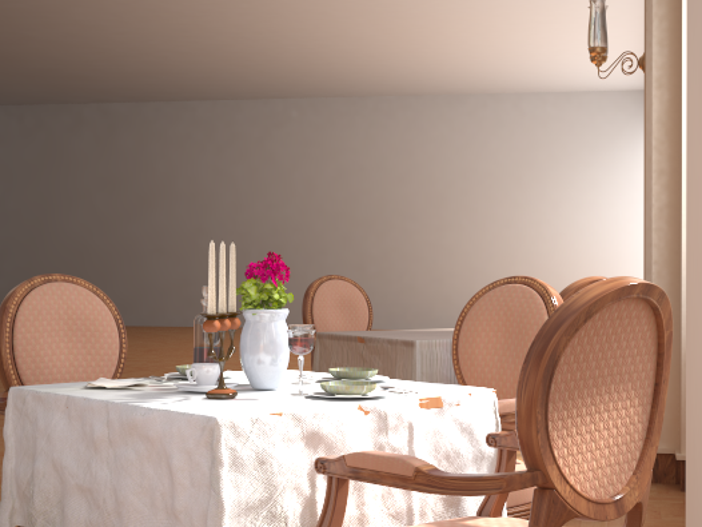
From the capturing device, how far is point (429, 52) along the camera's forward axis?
16.3 metres

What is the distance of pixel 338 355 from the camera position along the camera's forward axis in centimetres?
506

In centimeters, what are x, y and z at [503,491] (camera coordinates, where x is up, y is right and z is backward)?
(-36, 24, -188)

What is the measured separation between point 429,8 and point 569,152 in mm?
6654

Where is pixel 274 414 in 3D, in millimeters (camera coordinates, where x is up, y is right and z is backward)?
(-280, -142, -2203)

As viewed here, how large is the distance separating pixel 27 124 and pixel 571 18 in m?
11.6

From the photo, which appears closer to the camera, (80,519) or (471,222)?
(80,519)

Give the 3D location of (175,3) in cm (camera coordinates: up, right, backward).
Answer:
(295, -198, -1351)

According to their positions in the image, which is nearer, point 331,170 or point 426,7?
point 426,7

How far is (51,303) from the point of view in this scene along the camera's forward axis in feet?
10.8

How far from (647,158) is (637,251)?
14.4m

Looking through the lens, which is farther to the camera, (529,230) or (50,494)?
(529,230)

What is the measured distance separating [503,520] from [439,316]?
17.7m

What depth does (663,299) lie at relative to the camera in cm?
201

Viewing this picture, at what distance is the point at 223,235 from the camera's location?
68.7 ft

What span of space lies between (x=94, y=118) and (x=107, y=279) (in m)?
2.92

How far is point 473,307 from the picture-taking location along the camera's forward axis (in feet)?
11.0

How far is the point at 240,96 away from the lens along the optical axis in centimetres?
2054

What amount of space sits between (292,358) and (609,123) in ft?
28.2

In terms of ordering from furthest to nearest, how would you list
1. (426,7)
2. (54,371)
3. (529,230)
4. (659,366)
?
(529,230) > (426,7) > (54,371) > (659,366)

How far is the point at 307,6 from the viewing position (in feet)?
44.4

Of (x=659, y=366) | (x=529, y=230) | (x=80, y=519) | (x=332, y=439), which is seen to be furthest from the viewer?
(x=529, y=230)

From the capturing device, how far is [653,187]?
528 cm
